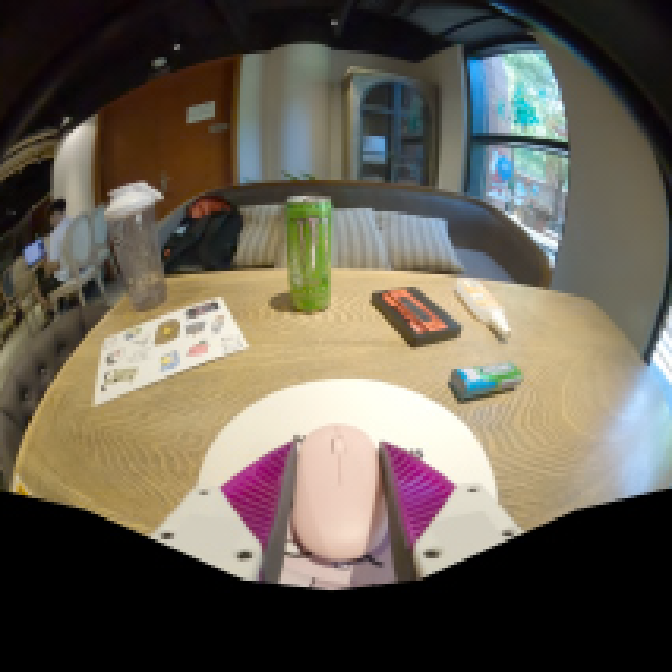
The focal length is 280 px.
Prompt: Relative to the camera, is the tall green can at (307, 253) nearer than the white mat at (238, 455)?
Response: no

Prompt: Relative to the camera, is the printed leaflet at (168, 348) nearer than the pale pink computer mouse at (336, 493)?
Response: no

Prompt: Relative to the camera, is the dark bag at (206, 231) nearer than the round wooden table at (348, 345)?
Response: no

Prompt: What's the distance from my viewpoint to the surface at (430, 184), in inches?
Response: It's about 88.2 in away.

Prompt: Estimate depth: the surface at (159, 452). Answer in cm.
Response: Roughly 18.8 cm.

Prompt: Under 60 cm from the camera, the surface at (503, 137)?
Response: no

